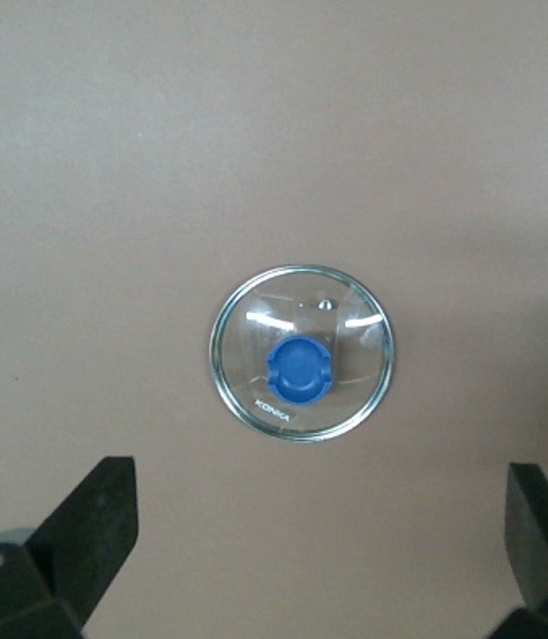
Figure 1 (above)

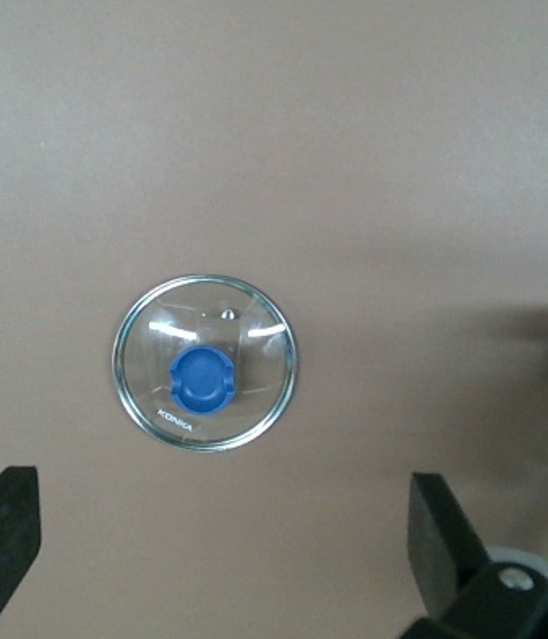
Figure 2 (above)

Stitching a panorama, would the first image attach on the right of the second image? No.
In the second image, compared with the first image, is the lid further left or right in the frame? Left.
